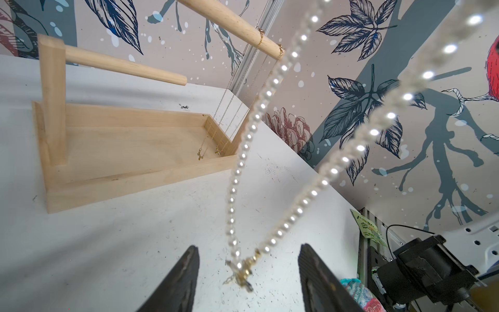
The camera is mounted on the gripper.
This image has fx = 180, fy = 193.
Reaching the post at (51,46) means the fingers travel 176 millimeters left, 97 millimeters up and 117 millimeters forward.
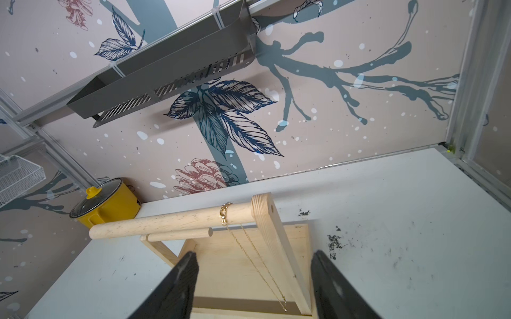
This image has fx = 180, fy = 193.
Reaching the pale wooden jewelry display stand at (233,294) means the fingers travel 42 millimeters left, 289 millimeters down and 138 millimeters forward.
